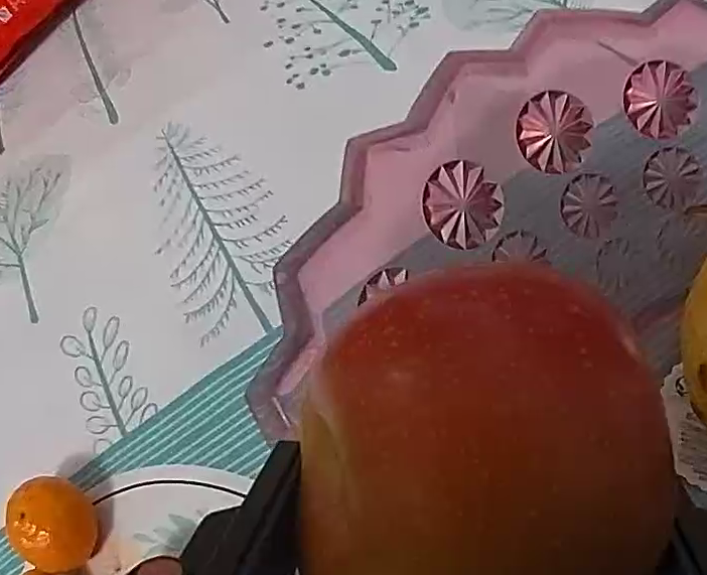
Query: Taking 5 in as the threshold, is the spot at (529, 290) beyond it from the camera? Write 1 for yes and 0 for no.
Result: 0
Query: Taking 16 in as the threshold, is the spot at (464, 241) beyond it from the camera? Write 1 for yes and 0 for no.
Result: 0
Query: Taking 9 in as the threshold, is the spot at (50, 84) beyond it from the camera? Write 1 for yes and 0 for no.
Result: 1
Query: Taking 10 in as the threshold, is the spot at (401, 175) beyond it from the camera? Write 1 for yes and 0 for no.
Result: 0
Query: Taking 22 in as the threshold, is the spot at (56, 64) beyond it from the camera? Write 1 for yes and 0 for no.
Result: 0
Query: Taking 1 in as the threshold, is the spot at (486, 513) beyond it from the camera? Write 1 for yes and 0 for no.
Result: 1
